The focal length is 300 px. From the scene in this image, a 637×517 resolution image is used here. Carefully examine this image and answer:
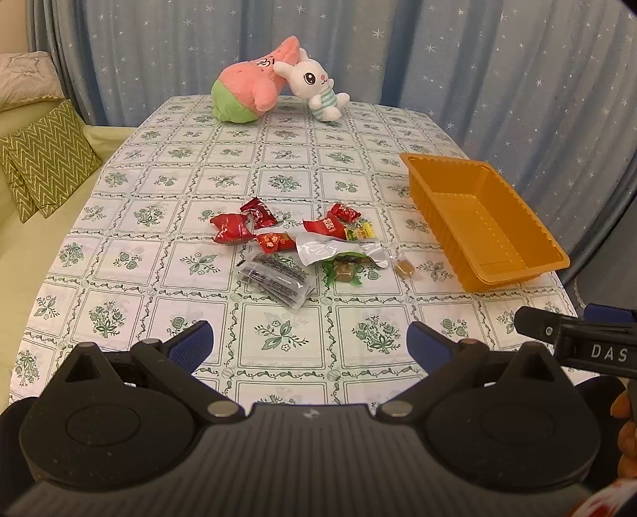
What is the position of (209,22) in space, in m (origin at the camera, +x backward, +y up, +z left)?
(-0.721, 0.759, 0.332)

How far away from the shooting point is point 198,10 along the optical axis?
2.251 ft

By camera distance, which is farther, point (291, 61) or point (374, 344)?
point (291, 61)

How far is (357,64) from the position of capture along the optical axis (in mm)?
740

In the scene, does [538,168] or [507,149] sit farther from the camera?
[538,168]

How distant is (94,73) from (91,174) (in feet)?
1.580

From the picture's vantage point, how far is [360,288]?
13.60 inches

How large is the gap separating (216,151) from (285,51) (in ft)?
0.948

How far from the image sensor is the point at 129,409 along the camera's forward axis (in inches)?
2.05

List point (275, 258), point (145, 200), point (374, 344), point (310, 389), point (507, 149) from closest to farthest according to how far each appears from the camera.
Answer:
point (310, 389) → point (374, 344) → point (275, 258) → point (145, 200) → point (507, 149)

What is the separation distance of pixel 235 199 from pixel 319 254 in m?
0.171

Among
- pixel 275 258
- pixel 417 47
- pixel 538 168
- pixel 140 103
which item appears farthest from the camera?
pixel 140 103

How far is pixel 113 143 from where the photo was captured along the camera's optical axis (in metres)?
0.986

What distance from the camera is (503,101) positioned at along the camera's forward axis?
742 mm

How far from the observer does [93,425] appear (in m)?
0.044

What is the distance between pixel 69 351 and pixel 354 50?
936 millimetres

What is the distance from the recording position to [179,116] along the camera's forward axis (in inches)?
24.70

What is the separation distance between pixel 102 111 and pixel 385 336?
4.895 feet

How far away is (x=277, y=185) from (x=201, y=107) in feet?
1.371

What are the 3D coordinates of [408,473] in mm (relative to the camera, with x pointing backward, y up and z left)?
(-41, -40, -18)

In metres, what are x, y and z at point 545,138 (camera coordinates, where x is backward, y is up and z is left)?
(-0.774, 0.413, -0.861)

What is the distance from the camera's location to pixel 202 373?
25.5cm

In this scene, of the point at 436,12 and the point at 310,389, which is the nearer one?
the point at 310,389
